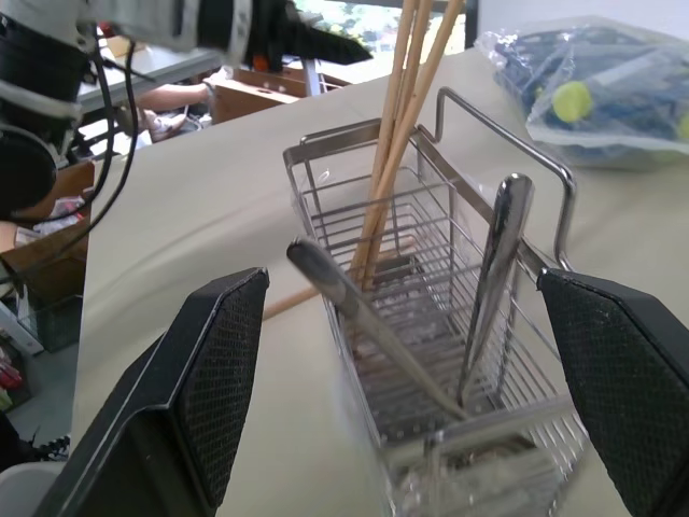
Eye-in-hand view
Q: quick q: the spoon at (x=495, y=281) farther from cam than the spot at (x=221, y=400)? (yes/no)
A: yes
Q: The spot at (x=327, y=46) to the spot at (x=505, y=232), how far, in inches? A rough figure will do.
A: 9
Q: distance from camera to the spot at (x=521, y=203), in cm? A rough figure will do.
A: 15
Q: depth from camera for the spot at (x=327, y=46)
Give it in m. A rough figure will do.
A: 0.31
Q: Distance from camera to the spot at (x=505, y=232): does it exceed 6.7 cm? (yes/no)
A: yes
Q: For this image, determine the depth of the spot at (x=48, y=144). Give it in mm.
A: 291
